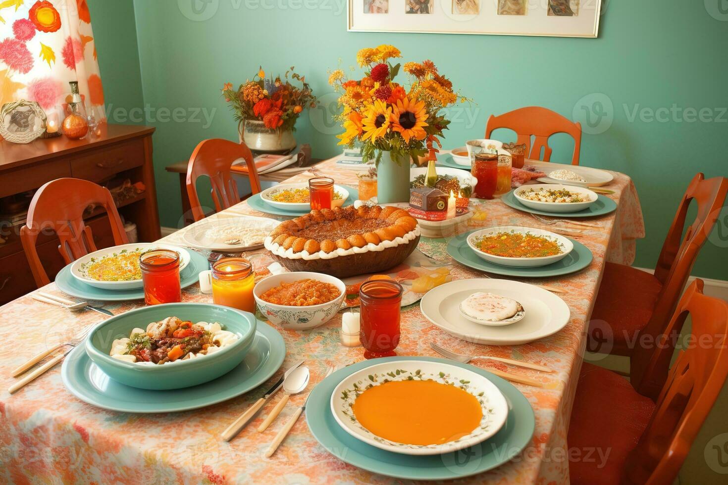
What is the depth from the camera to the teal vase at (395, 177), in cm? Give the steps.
Edges: (389, 151), (389, 203)
Physical span across the line of sight: about 16.5 cm
Span in the image = 203 - 151 = 52 px
Focal length: about 620 px
Depth = focal length * physical span / span in the image = 620 * 16.5 / 52 = 196.7 cm
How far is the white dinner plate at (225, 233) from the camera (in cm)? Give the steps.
Edges: (183, 233), (270, 233)
Physical span across the line of sight: about 25.2 cm
Span in the image = 270 - 183 = 87 px
Depth = focal length * physical span / span in the image = 620 * 25.2 / 87 = 179.6 cm
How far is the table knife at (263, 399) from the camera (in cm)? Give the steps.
Edges: (222, 440), (303, 361)
Physical span across the line of sight: about 17.4 cm
Span in the image = sqrt((303 - 222)^2 + (440 - 361)^2) = 113 px
Depth = focal length * physical span / span in the image = 620 * 17.4 / 113 = 95.5 cm
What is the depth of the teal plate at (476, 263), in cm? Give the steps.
Edges: (446, 250), (592, 260)
Physical span across the line of sight: about 37.2 cm
Span in the image = sqrt((592 - 446)^2 + (260 - 250)^2) = 146 px
Depth = focal length * physical span / span in the image = 620 * 37.2 / 146 = 158.0 cm
